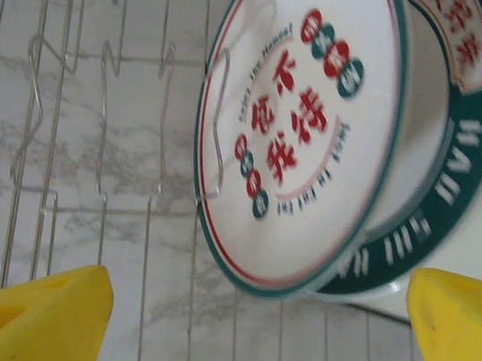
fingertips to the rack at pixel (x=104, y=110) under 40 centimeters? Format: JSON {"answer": true}
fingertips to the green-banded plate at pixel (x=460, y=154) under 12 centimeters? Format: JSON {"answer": true}
